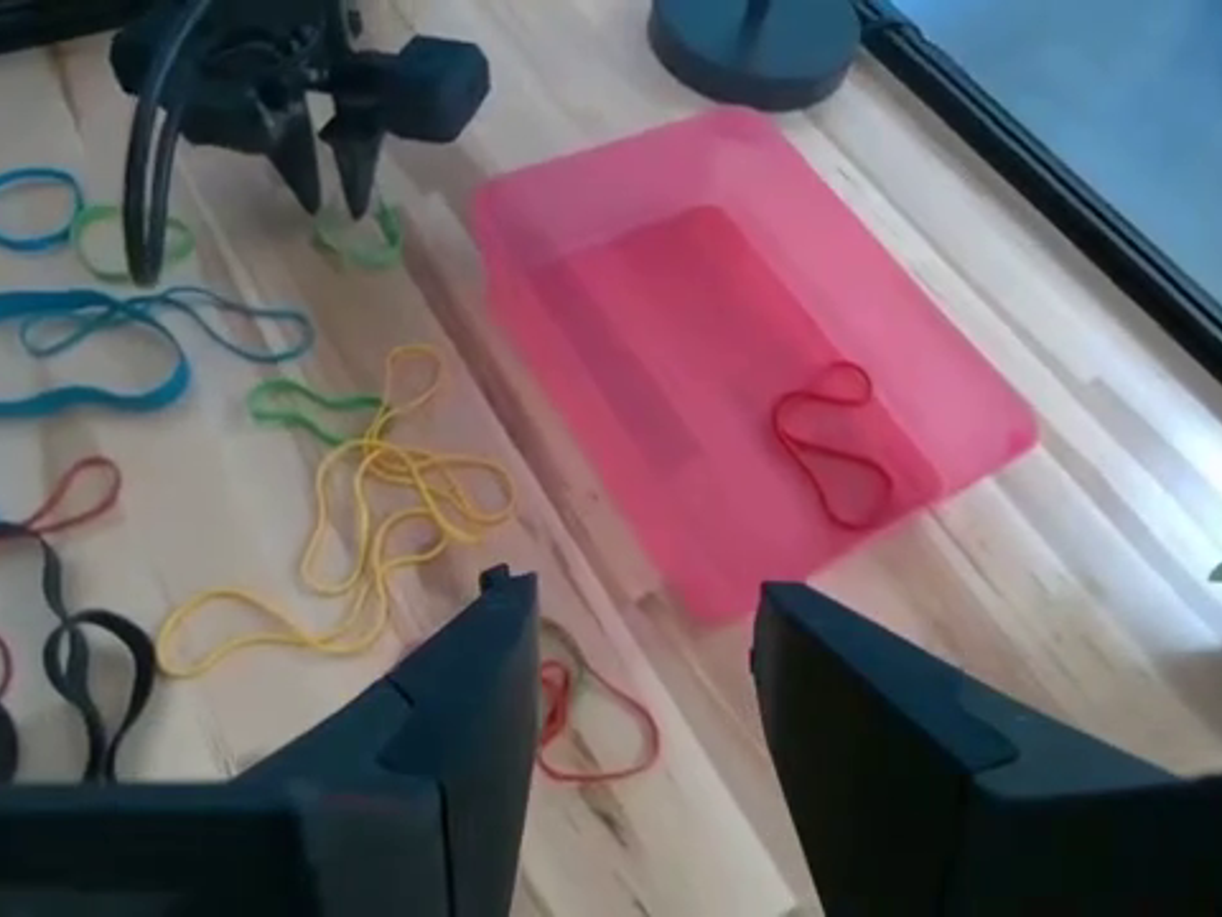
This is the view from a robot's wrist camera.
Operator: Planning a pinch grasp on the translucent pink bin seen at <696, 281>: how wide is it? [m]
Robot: 0.191
